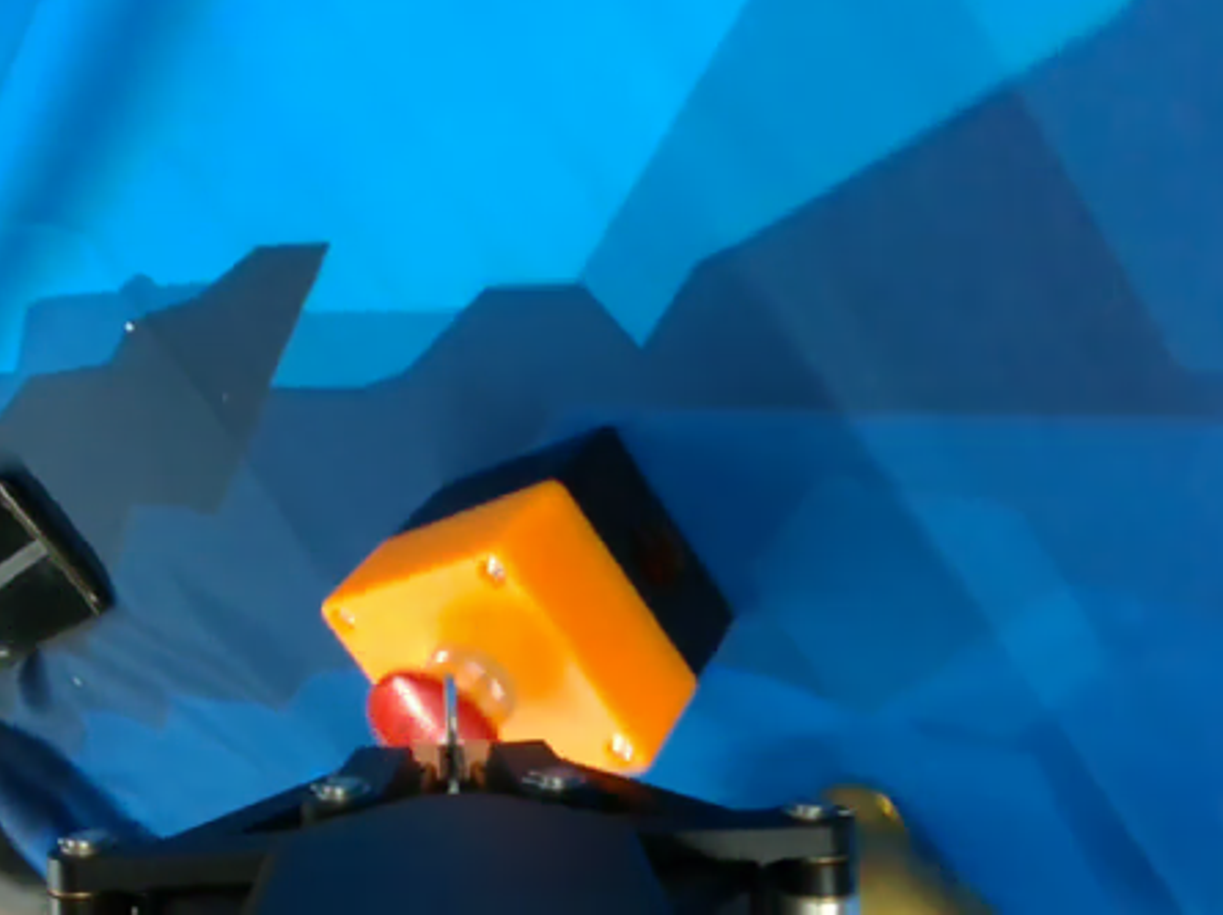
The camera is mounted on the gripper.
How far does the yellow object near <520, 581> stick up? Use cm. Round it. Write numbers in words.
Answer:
Seven centimetres.
